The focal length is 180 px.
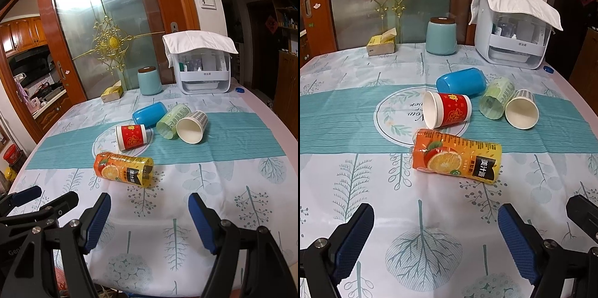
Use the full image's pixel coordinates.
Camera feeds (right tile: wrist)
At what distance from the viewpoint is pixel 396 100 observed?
1.296 feet

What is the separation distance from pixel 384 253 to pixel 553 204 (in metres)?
0.274

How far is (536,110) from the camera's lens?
33.5 cm

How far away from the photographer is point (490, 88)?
36.6 centimetres

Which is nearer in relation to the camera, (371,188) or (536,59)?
(371,188)

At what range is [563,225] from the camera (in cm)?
24.3

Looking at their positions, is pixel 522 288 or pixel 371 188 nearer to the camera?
pixel 522 288

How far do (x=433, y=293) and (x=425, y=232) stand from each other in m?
0.084

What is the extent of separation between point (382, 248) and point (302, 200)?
0.158m

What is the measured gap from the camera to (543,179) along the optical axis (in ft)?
0.983

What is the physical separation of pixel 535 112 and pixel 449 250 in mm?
298

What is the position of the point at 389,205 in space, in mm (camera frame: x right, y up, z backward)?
(-83, -80, -241)

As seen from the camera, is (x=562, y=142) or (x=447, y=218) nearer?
(x=447, y=218)

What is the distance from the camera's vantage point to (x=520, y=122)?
376 mm

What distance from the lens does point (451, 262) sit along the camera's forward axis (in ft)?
0.658

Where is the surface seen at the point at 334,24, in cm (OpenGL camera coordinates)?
(-47.9, 55.7, -54.8)

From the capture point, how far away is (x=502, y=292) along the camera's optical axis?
0.577 feet
